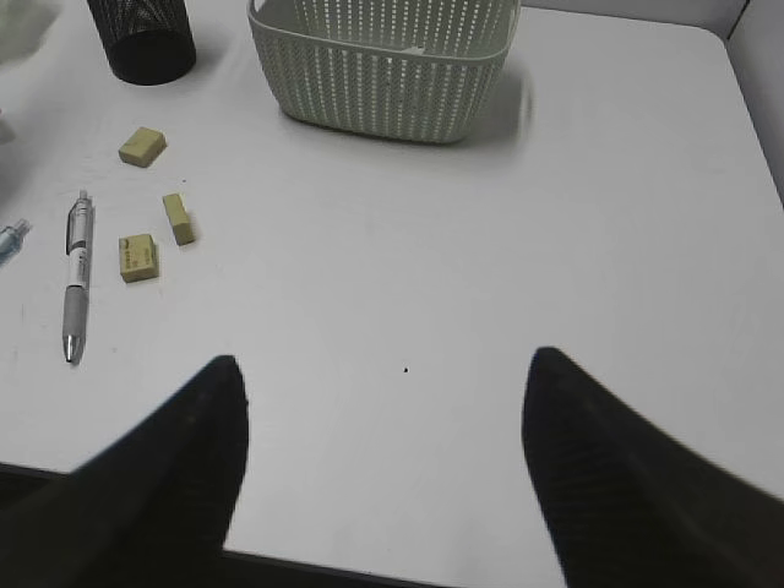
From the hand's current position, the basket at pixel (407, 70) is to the right.
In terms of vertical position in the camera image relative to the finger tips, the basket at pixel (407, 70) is further up.
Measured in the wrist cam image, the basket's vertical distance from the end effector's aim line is 2.4 cm up.
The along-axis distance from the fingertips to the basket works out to 36.1 cm.
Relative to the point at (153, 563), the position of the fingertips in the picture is higher.
